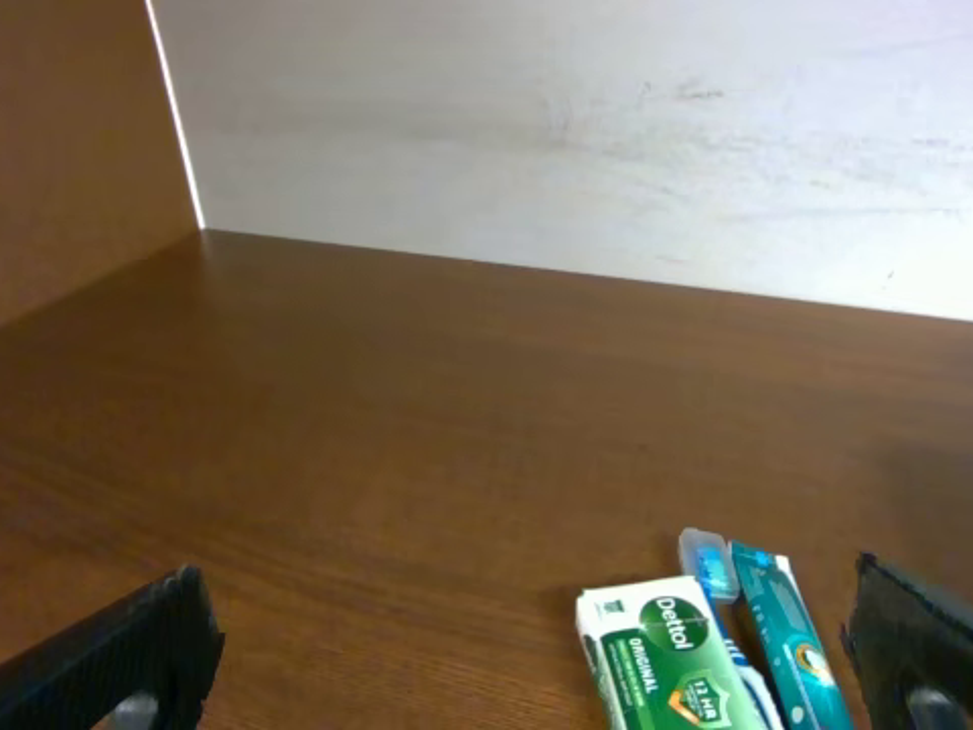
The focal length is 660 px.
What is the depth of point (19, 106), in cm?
54.6
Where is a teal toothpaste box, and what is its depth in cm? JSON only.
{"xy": [809, 692], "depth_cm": 24.8}
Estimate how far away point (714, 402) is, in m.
0.456
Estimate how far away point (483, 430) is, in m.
0.425
